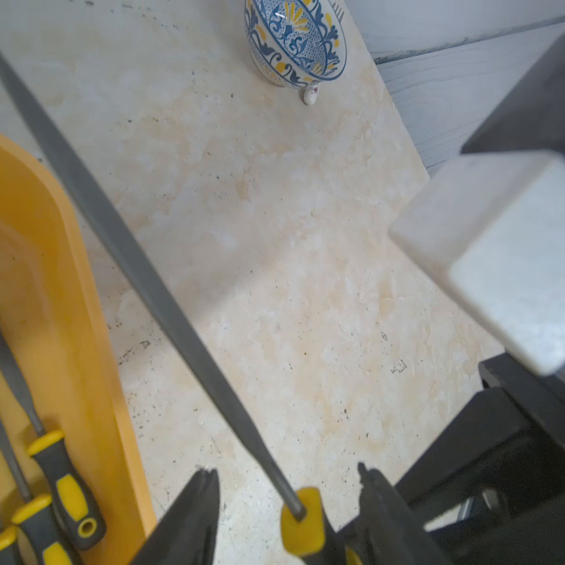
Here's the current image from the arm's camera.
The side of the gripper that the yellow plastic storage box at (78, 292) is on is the left.
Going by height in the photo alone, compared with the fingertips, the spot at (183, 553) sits lower.
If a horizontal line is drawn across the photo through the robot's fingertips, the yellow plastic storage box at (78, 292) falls above it.
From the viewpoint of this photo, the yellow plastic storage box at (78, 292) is 14.7 centimeters away.
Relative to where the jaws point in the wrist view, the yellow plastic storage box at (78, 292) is 2.3 centimeters up.
